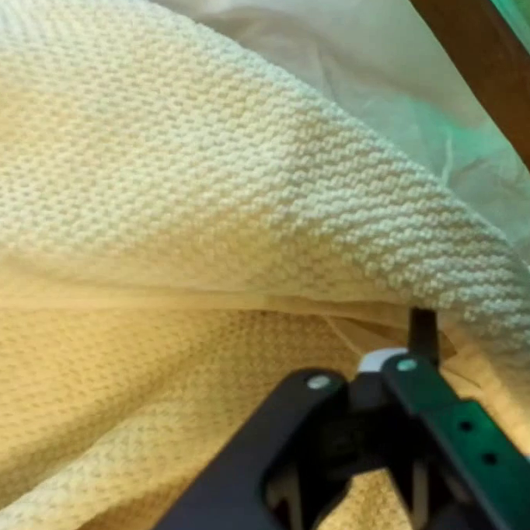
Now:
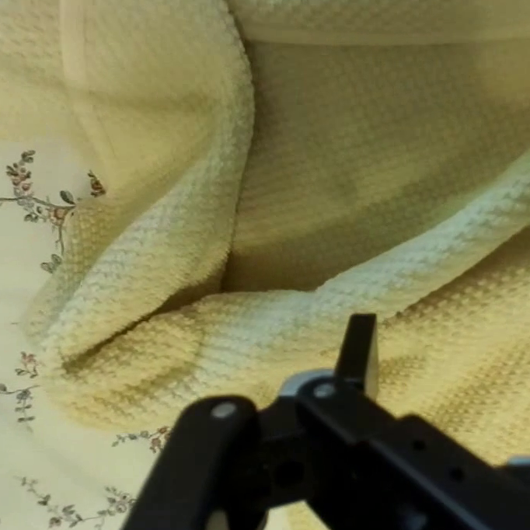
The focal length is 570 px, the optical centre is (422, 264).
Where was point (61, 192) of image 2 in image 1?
out of view
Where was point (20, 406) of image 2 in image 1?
out of view
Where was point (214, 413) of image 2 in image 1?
on the gripper
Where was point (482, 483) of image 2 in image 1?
on the gripper
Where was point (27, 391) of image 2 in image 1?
out of view
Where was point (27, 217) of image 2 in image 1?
out of view
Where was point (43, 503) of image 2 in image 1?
out of view
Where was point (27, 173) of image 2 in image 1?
out of view
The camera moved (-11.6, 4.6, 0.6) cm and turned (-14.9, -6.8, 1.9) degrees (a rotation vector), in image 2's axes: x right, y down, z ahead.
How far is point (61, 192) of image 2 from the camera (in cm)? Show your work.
In image 1: out of view, so can't triangulate
Depth by eye ~ 37.4 cm
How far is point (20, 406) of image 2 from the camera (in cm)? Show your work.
In image 1: out of view, so can't triangulate
Depth by eye ~ 40.4 cm
